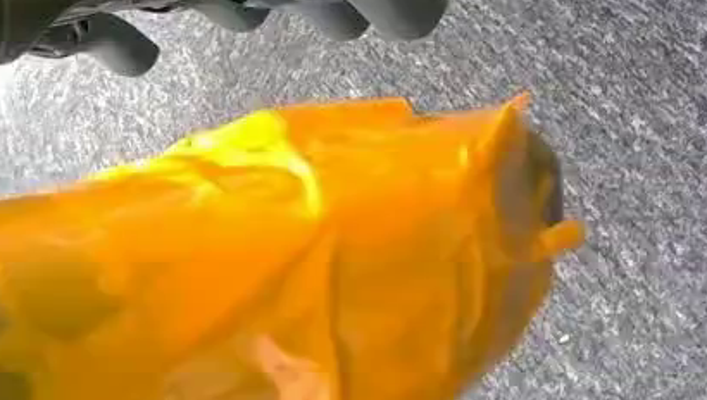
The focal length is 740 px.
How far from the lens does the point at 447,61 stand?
0.73m

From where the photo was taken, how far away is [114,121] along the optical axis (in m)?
1.19

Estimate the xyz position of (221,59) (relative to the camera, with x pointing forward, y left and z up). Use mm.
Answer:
(991, 181, 191)

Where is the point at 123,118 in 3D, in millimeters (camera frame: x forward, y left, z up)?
(1175, 379, 135)

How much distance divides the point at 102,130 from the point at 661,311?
939 millimetres

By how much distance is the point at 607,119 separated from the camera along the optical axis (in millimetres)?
622

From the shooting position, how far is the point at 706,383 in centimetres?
56.8

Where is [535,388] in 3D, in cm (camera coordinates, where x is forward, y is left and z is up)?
(66.6, -15.4, -16.4)

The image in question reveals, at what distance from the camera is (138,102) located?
114.1cm

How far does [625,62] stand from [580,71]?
0.122 feet

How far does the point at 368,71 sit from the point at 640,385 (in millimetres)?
402

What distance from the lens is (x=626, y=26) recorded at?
612 millimetres

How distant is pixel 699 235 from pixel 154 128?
2.564ft

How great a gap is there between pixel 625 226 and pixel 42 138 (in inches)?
45.94

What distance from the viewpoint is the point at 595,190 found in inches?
24.82

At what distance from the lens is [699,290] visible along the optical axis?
0.57 meters

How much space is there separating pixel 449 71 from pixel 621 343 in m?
0.29

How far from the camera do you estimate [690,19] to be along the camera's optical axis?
0.58 m
